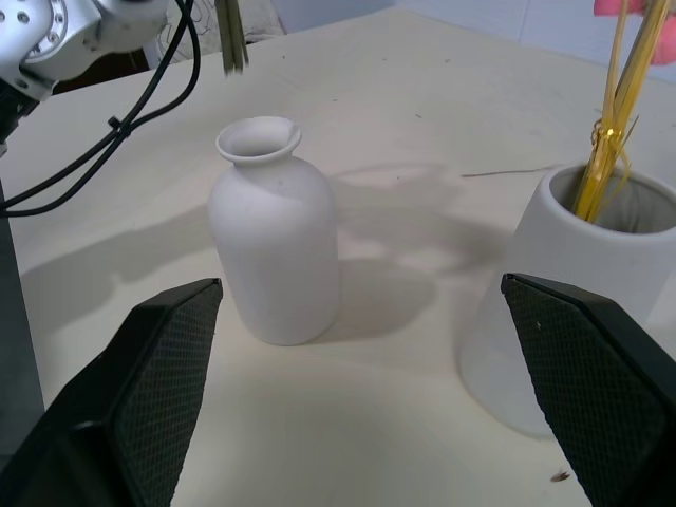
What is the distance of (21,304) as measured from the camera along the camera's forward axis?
0.333m

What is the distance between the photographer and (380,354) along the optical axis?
0.286 meters

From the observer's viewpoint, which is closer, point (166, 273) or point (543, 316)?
point (543, 316)

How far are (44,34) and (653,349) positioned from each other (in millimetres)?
324

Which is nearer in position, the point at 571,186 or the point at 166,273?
the point at 571,186

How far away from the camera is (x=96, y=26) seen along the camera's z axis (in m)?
0.254

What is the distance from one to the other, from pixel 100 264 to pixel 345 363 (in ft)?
0.776

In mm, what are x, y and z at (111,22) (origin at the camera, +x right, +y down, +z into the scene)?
(-137, -144, 257)

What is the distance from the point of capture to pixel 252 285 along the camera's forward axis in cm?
25.0

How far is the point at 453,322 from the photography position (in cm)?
30.0

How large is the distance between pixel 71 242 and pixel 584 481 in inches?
16.89

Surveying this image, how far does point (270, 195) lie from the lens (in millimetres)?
220

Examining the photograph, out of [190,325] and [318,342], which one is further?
[318,342]

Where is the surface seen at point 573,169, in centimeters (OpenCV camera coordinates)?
(11.6, -4.0, 19.9)

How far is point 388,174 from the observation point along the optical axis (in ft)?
1.439

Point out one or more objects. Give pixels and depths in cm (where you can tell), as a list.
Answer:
- short vase (277,255): 23.4 cm
- cable (141,104)

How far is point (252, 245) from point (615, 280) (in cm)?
17.3

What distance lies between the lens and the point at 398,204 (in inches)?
15.84
